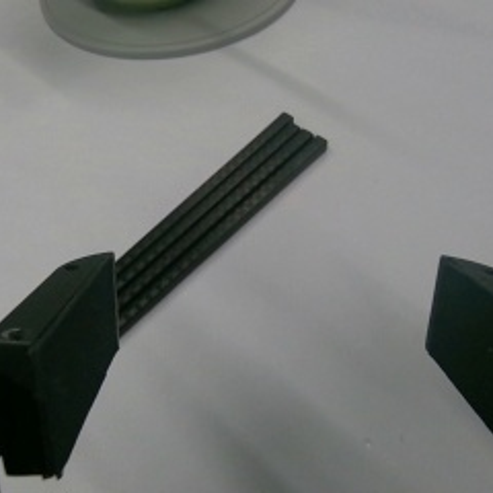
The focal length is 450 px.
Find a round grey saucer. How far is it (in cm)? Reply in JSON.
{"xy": [196, 27], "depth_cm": 23.9}
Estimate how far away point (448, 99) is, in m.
0.20
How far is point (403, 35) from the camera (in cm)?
23.2
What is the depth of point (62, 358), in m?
0.07
